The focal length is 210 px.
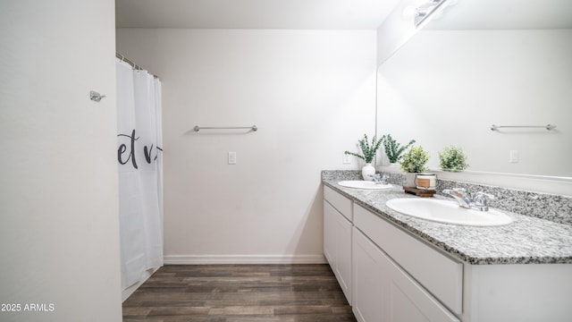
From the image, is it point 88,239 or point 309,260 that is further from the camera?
point 309,260

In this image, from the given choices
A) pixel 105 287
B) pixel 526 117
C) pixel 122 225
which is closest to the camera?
pixel 526 117

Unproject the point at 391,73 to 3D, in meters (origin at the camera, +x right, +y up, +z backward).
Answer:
(0.94, 0.78, -1.87)

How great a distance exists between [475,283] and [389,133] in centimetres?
159

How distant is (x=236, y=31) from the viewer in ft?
6.66

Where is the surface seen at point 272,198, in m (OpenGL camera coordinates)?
(-0.14, -0.37, -2.08)

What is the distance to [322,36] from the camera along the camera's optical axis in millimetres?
2049

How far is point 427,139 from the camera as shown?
1459 mm

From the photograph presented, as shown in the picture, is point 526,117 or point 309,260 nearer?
point 526,117

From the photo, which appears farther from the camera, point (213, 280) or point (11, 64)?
point (213, 280)

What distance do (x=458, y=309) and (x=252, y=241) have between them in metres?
1.77

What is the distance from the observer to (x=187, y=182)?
2055 mm

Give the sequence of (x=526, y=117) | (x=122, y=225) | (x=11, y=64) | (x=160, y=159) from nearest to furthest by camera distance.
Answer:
(x=11, y=64) < (x=526, y=117) < (x=122, y=225) < (x=160, y=159)

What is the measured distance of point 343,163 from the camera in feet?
6.86

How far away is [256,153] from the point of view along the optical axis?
81.5 inches

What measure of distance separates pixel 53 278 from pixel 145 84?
1459 mm

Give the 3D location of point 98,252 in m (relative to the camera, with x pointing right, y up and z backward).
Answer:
(-0.87, -0.43, -0.98)

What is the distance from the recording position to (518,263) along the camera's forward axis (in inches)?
19.7

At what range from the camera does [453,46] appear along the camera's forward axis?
1.21 metres

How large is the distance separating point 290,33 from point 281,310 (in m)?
2.34

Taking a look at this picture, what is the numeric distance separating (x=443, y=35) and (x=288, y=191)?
5.39 ft

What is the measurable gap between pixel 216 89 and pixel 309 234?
169cm

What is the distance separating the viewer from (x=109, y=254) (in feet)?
3.42
